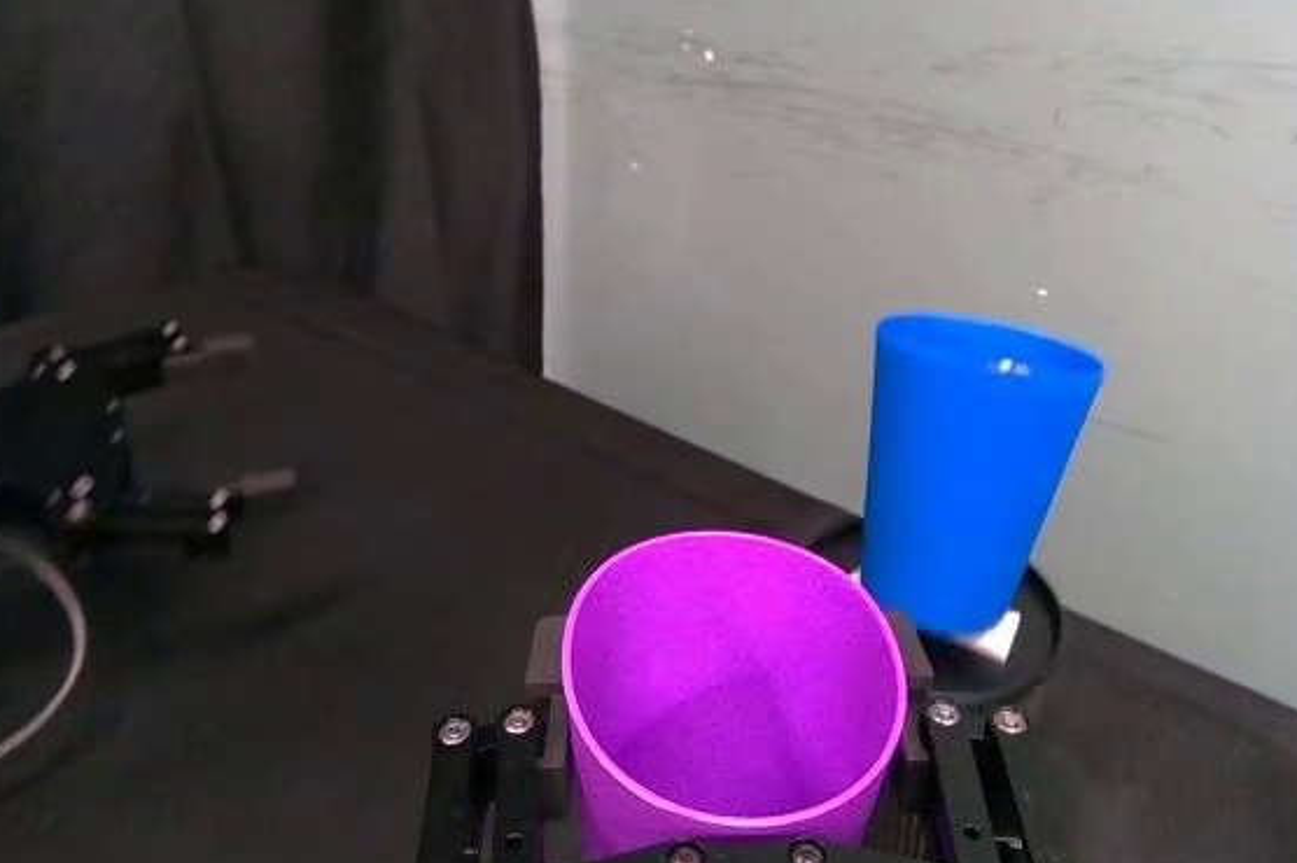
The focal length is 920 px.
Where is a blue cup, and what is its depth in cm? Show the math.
Pixel: (971, 469)
Edge pixels: (870, 436), (1050, 508)
Span in pixels = √((1050 − 870)² + (508 − 436)²) = 194 px
True span ≈ 5.2 cm
Depth = focal length × true span ÷ span in pixels = 920 × 5.2 ÷ 194 = 24.7 cm
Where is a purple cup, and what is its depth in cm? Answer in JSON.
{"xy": [728, 703], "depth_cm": 17.4}
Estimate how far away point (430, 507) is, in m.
0.493
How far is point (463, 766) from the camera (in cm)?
13.5
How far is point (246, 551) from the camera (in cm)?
45.3
